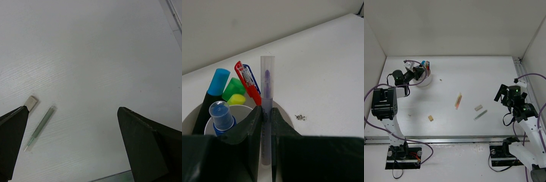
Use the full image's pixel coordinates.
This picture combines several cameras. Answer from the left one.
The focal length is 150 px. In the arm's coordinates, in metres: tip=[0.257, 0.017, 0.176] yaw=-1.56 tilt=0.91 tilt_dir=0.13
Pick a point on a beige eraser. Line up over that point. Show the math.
Beige eraser: pixel (31, 102)
Where the gripper would land: (86, 102)
Offset right in the picture ≈ -0.120 m
Offset up in the picture ≈ 0.001 m
Picture right, in the arm's axes = (cos(yaw), sin(yaw)) = (cos(-1.56), sin(-1.56)) = (0.011, -1.000)
Picture up, in the arm's axes = (-sin(yaw), cos(yaw)) = (1.000, 0.011)
Move = offset right · picture right + offset up · picture up = -0.120 · (0.011, -1.000) + 0.001 · (1.000, 0.011) = (0.000, 0.120) m
New position = tip + move = (0.257, 0.017) + (0.000, 0.120) = (0.257, 0.137) m
Distance to move = √(0.000² + 0.120²) = 0.120 m
Already lined up (within 0.02 m)? 0.120 ≥ 0.02, so no
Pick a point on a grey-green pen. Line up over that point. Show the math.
Grey-green pen: pixel (39, 128)
Where the gripper would land: (86, 102)
Offset right in the picture ≈ -0.102 m
Offset up in the picture ≈ -0.056 m
Picture right, in the arm's axes = (cos(yaw), sin(yaw)) = (cos(-1.56), sin(-1.56)) = (0.011, -1.000)
Picture up, in the arm's axes = (-sin(yaw), cos(yaw)) = (1.000, 0.011)
Move = offset right · picture right + offset up · picture up = -0.102 · (0.011, -1.000) + (-0.056) · (1.000, 0.011) = (-0.057, 0.101) m
New position = tip + move = (0.257, 0.017) + (-0.057, 0.101) = (0.200, 0.118) m
Distance to move = √((-0.057)² + 0.101²) = 0.116 m
Already lined up (within 0.02 m)? 0.116 ≥ 0.02, so no
